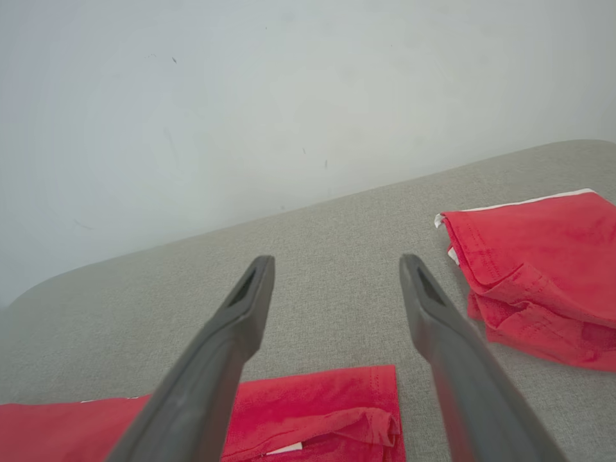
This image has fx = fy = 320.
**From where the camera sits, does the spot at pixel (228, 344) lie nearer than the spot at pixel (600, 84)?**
yes

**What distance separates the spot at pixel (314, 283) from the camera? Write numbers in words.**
thirteen inches

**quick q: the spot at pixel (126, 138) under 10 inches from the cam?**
no

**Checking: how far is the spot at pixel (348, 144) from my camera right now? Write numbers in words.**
twenty-three inches

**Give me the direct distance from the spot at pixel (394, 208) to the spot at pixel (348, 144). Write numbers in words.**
nine inches

